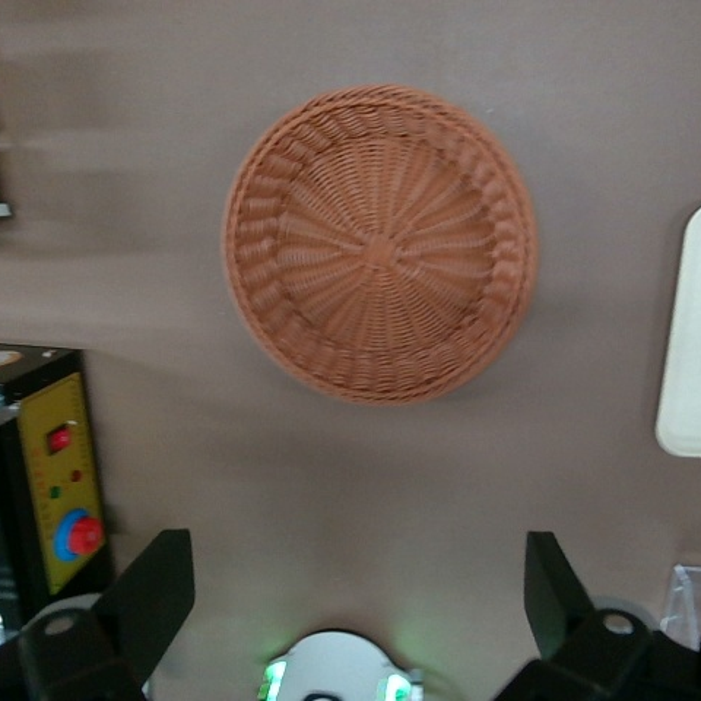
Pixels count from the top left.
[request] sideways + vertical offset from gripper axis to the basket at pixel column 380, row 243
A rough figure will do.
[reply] left 1 centimeter; up 10 centimeters
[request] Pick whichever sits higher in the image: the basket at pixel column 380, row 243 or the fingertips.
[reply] the basket at pixel column 380, row 243
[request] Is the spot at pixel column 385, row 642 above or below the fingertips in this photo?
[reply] below
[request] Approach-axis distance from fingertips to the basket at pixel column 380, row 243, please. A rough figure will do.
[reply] 42 centimeters
